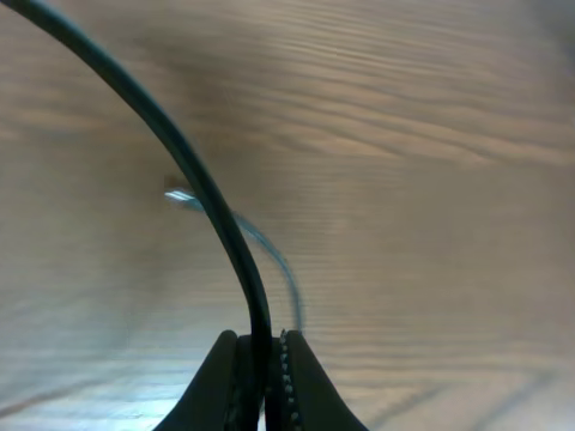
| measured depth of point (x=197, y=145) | 27.0 centimetres. |
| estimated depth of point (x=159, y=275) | 24.8 centimetres. |
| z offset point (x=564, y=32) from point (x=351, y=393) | 13.9 centimetres. |
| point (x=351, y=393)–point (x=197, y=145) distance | 20.5 centimetres. |
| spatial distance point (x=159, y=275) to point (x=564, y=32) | 46.2 centimetres. |
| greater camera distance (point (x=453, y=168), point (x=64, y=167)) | Point (x=453, y=168). |
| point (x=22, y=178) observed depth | 23.1 centimetres. |
